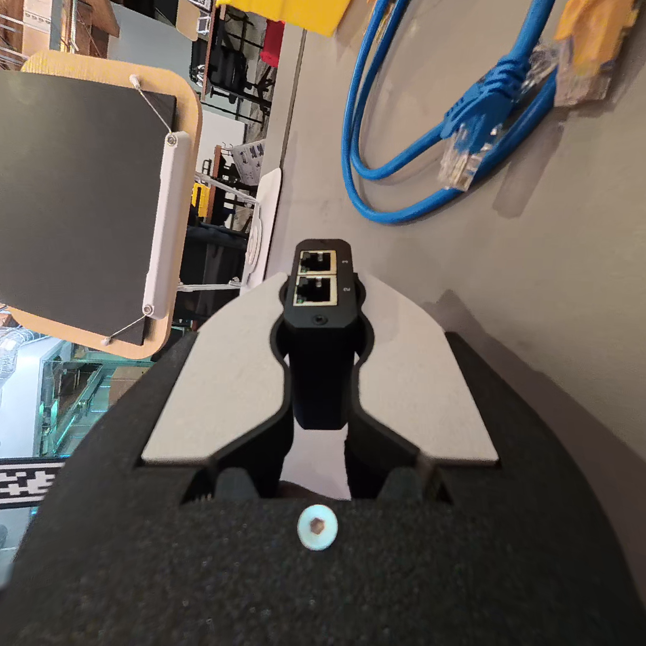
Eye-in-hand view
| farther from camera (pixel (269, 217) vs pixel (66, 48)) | Pixel (66, 48) |
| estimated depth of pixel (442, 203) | 13.5 cm |
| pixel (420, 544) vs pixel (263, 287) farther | Pixel (263, 287) |
